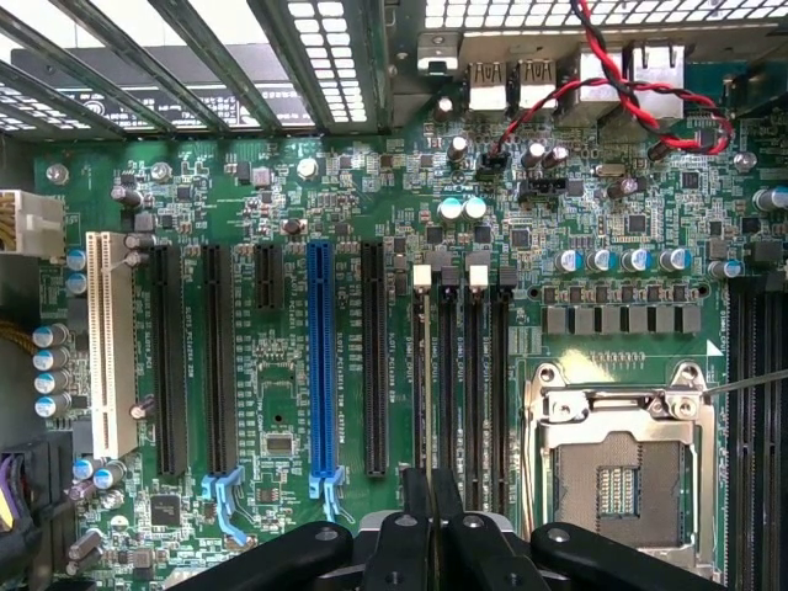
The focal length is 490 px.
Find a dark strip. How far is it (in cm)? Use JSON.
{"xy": [165, 257], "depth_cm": 18.9}
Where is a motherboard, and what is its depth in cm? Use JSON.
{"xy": [304, 319], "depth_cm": 19.4}
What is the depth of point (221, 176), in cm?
19.2
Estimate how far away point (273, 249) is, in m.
0.19
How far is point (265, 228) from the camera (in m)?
0.19
